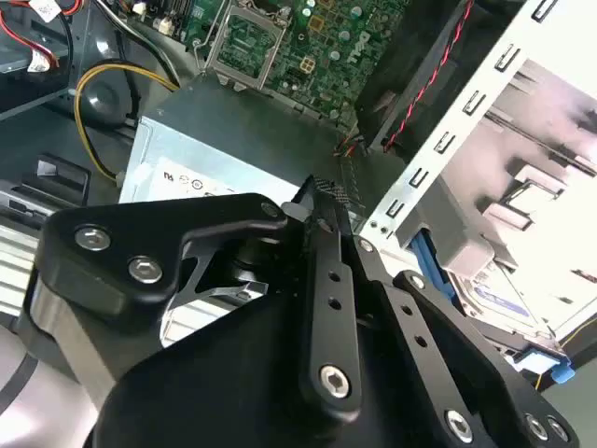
The surface at 512,434 sits 3 inches from the camera.
The picture puts the surface at 177,13 at a depth of 11 inches.
The z-distance from the camera to the surface at 526,428 is 3 inches.
When the surface at 114,21 and the surface at 141,266 are compared by camera distance, the farther is the surface at 114,21.
The distance between the lens and the surface at 49,46 is 11 inches.
The range from the camera to the surface at 452,295 is 11 inches.
The surface at 526,428 lies at a distance from the surface at 114,21 of about 14 inches.
